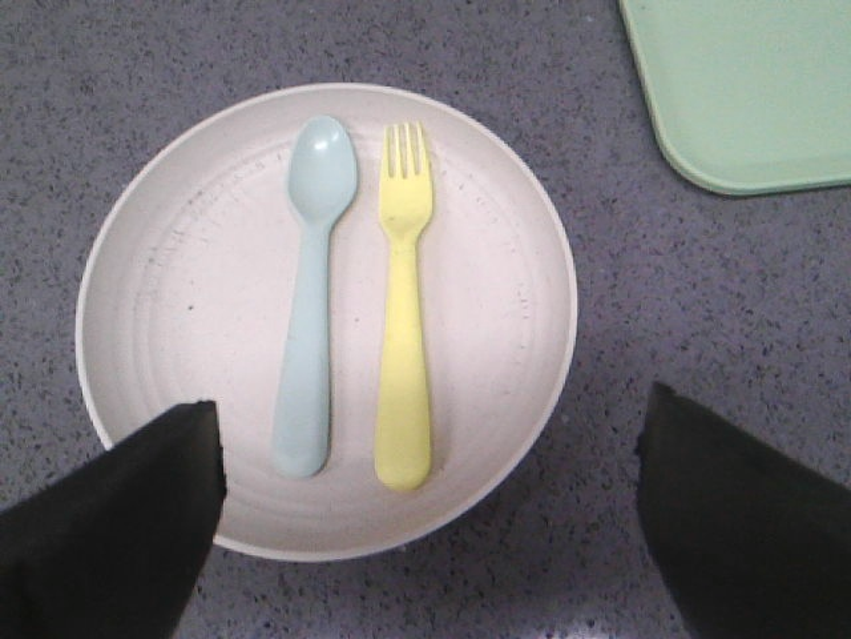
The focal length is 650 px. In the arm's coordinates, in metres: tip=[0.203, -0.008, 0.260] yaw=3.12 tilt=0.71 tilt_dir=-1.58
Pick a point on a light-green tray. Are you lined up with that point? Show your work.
Light-green tray: pixel (746, 79)
Going straight down, the gripper lands at: (416, 508)
Offset right in the picture ≈ 0.158 m
Offset up in the picture ≈ 0.207 m
Picture right, in the arm's axes = (cos(yaw), sin(yaw)) = (cos(3.12), sin(3.12)) = (-1.000, 0.022)
Picture up, in the arm's axes = (-sin(yaw), cos(yaw)) = (-0.022, -1.000)
Move = offset right × picture right + offset up × picture up = 0.158 × (-1.000, 0.022) + 0.207 × (-0.022, -1.000) = (-0.163, -0.204) m
Target = tip + move = (0.203, -0.008) + (-0.163, -0.204) = (0.040, -0.212) m
Distance to move = √((-0.163)² + (-0.204)²) = 0.261 m
Lined up (within 0.02 m)? 0.261 ≥ 0.02, so no
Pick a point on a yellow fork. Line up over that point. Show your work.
Yellow fork: pixel (403, 426)
Going straight down, the gripper lands at: (416, 508)
Offset right in the picture ≈ -0.006 m
Offset up in the picture ≈ 0.031 m
Picture right, in the arm's axes = (cos(yaw), sin(yaw)) = (cos(3.12), sin(3.12)) = (-1.000, 0.022)
Picture up, in the arm's axes = (-sin(yaw), cos(yaw)) = (-0.022, -1.000)
Move = offset right × picture right + offset up × picture up = -0.006 × (-1.000, 0.022) + 0.031 × (-0.022, -1.000) = (0.005, -0.031) m
Target = tip + move = (0.203, -0.008) + (0.005, -0.031) = (0.208, -0.039) m
Distance to move = √(0.005² + (-0.031)²) = 0.031 m
Lined up already (within 0.02 m)? 0.031 ≥ 0.02, so no
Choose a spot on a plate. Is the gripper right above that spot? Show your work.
Plate: pixel (190, 273)
Going straight down, the gripper lands at: (416, 508)
Offset right in the picture ≈ -0.105 m
Offset up in the picture ≈ 0.100 m
Picture right, in the arm's axes = (cos(yaw), sin(yaw)) = (cos(3.12), sin(3.12)) = (-1.000, 0.022)
Picture up, in the arm's axes = (-sin(yaw), cos(yaw)) = (-0.022, -1.000)
Move = offset right × picture right + offset up × picture up = -0.105 × (-1.000, 0.022) + 0.100 × (-0.022, -1.000) = (0.103, -0.102) m
Target = tip + move = (0.203, -0.008) + (0.103, -0.102) = (0.306, -0.110) m
Distance to move = √(0.103² + (-0.102)²) = 0.145 m
Lined up (within 0.02 m)? 0.145 ≥ 0.02, so no
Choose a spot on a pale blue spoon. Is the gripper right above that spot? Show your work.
Pale blue spoon: pixel (323, 165)
Going straight down, the gripper lands at: (416, 508)
Offset right in the picture ≈ -0.047 m
Offset up in the picture ≈ 0.152 m
Picture right, in the arm's axes = (cos(yaw), sin(yaw)) = (cos(3.12), sin(3.12)) = (-1.000, 0.022)
Picture up, in the arm's axes = (-sin(yaw), cos(yaw)) = (-0.022, -1.000)
Move = offset right × picture right + offset up × picture up = -0.047 × (-1.000, 0.022) + 0.152 × (-0.022, -1.000) = (0.044, -0.153) m
Target = tip + move = (0.203, -0.008) + (0.044, -0.153) = (0.247, -0.161) m
Distance to move = √(0.044² + (-0.153)²) = 0.159 m
Lined up (within 0.02 m)? 0.159 ≥ 0.02, so no
